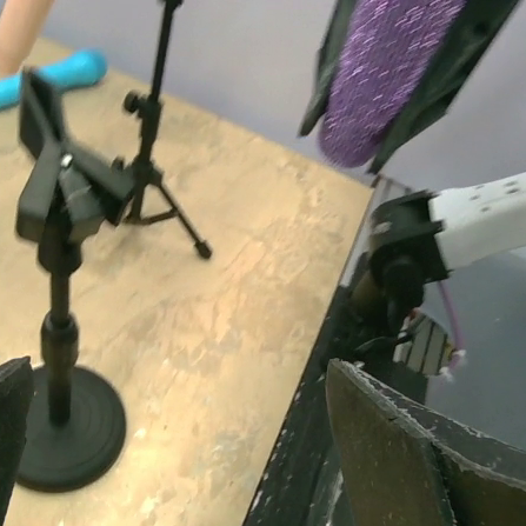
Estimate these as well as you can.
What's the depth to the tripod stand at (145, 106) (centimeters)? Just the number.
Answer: 46.9
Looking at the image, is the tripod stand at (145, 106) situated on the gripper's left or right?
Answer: left
